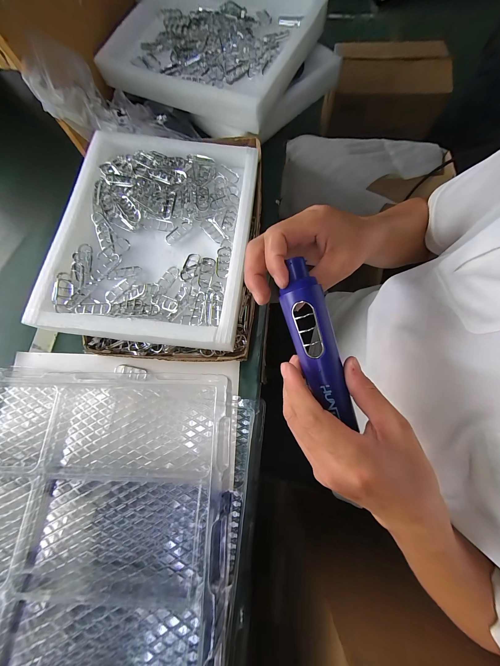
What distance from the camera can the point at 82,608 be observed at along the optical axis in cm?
23.1

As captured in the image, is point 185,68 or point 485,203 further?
point 185,68

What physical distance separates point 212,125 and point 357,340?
1.696ft

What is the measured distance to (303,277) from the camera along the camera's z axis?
0.678 ft

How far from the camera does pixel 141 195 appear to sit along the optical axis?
0.375m

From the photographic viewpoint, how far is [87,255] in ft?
1.179

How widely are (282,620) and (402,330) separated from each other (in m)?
0.936

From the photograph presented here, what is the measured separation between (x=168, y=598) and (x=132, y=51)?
0.862 m

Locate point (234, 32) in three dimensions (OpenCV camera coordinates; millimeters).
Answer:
(-30, -564, 440)

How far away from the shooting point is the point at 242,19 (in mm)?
440

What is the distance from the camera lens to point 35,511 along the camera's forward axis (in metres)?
0.270

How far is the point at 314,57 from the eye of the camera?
1.542 feet

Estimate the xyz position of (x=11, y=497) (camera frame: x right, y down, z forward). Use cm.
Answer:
(-27.5, 19.1, 27.2)

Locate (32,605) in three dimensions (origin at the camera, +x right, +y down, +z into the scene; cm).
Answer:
(-21.7, 27.3, 23.5)

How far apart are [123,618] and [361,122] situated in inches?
69.46

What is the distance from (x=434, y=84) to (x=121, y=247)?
62.90 inches

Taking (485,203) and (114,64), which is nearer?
(485,203)

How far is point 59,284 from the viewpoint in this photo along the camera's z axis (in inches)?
13.13

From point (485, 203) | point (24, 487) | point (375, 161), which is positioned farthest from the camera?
point (375, 161)

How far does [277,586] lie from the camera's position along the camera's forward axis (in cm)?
74.5

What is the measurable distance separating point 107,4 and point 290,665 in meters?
1.553

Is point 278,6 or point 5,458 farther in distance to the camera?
point 278,6

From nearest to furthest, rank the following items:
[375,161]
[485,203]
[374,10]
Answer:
1. [485,203]
2. [375,161]
3. [374,10]
